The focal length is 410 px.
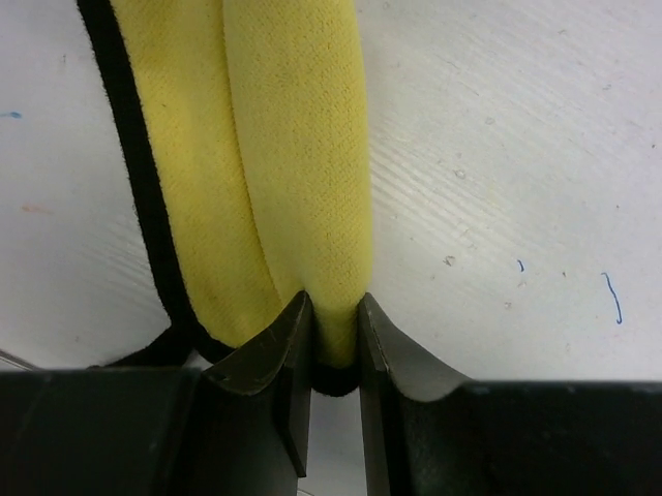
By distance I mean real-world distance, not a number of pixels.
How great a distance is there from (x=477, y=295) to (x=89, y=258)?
0.515 ft

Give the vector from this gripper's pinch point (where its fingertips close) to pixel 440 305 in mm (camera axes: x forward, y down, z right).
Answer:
(20, 3, 43)

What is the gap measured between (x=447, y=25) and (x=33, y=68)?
0.530 ft

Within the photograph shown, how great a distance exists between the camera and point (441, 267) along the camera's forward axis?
0.168 metres

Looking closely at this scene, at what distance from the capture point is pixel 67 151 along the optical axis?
0.155 m

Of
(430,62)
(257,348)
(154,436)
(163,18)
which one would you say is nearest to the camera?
(154,436)

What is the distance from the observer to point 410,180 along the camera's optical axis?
0.165 metres

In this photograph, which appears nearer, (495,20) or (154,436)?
(154,436)

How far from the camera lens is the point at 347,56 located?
0.418 ft

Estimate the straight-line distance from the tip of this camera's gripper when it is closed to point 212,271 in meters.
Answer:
0.047

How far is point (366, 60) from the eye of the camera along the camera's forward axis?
16.1 cm

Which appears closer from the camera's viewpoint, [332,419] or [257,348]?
[257,348]

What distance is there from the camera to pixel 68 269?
0.158m

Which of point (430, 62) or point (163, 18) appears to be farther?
point (430, 62)

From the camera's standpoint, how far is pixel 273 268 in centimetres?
14.2

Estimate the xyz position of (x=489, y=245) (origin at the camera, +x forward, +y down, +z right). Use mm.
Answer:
(169, -4, 62)

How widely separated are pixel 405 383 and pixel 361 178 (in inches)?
3.02

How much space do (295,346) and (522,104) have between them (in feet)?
0.450

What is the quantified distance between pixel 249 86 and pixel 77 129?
3.06 inches

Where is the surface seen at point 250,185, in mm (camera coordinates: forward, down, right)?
(137, -23, -30)

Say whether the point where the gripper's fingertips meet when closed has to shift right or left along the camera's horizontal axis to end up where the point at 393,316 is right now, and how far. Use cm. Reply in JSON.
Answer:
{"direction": "right", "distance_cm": 2.4}

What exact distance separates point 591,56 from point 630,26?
2.0 centimetres

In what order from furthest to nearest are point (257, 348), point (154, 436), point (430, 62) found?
point (430, 62)
point (257, 348)
point (154, 436)

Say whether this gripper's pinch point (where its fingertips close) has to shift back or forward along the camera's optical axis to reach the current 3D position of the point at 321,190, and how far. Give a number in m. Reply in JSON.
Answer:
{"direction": "back", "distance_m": 0.023}

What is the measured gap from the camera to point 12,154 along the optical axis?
154mm

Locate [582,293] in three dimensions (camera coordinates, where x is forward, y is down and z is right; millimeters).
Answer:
(173, 17, 104)

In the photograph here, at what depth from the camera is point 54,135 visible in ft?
0.507
